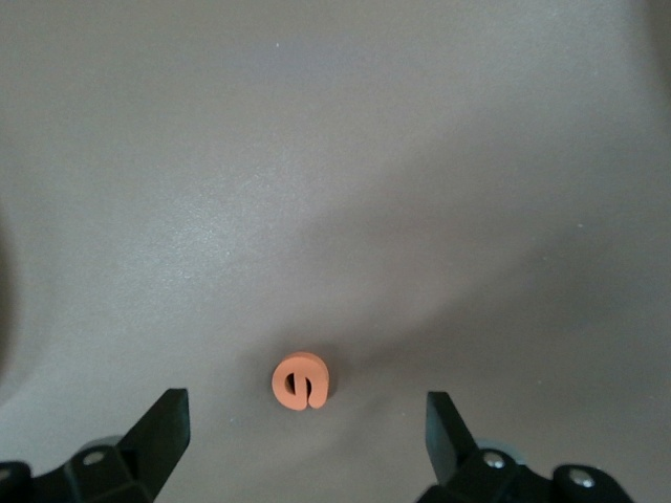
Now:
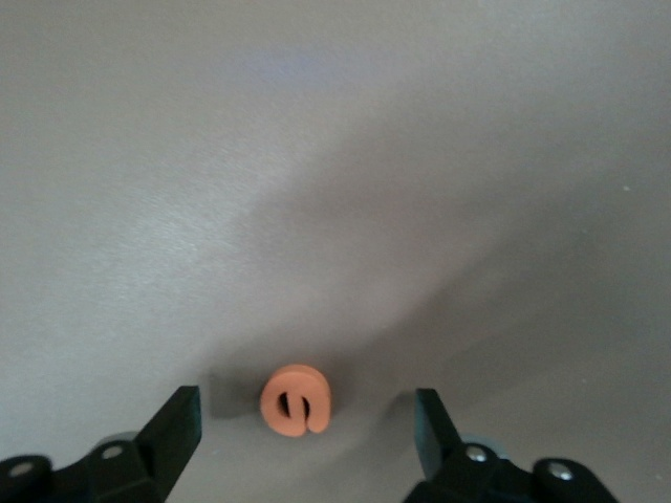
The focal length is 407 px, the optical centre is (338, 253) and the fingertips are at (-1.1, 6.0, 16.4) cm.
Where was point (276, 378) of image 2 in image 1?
[286, 362]
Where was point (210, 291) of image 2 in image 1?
[236, 288]
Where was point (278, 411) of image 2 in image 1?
[286, 388]
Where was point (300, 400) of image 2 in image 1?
[304, 381]
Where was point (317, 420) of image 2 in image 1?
[316, 398]
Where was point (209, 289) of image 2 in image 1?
[236, 286]
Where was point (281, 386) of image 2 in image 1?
[289, 368]
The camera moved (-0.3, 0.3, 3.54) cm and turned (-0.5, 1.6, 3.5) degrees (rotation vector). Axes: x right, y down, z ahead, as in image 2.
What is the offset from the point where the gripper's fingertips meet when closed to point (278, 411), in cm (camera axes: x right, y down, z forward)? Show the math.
Match in image 1: (286, 388)
Lens distortion: small
Corrected for the turn = (286, 388) rotated by (0.5, -1.6, -3.5) degrees = (283, 388)
Parallax in y = 388 - 411 = -23 px
Pixels from centre = 388 - 253 = 135 px
Depth = (focal length · move down - pixels from centre · move ahead) / parallax = (407 · 0.3 - 135 · 3.54) / (-23) = (122.1 - 477.9) / (-23) = -355.8 / (-23) = 15.5 cm
Right of the camera = (x - centre x) · depth / focal length = (278 - 338) · 15.5 / 407 = -2.3 cm
Down from the camera = (y - centre y) · depth / focal length = (411 - 253) · 15.5 / 407 = 6.0 cm
From the fingertips = (right, down, depth) - fingertips = (-2.3, 6.0, 15.5) - (-1.1, 6.0, 16.4) = (-1.2, 0.0, -0.9) cm
Between the fingers? yes
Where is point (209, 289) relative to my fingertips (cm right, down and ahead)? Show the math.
Match in image 1: (236, 286)
Lens distortion: small
Corrected for the turn = (236, 286) rotated by (0.5, -1.6, -3.5) degrees = (226, 289)
Parallax in x = 226 - 209 = 17 px
Pixels from centre = 226 - 338 = -112 px
Depth = (focal length · move right - pixels from centre · move ahead) / parallax = (407 · (-0.3) - (-112) · 3.54) / 17 = (-122.1 - (-396.48)) / 17 = 274.38 / 17 = 16.1 cm
Right of the camera = (x - centre x) · depth / focal length = (209 - 338) · 16.1 / 407 = -5.1 cm
Down from the camera = (y - centre y) · depth / focal length = (289 - 253) · 16.1 / 407 = 1.4 cm
From the fingertips = (right, down, depth) - fingertips = (-5.1, 1.4, 16.1) - (-1.1, 6.0, 16.4) = (-4.0, -4.6, -0.3) cm
Between the fingers? no
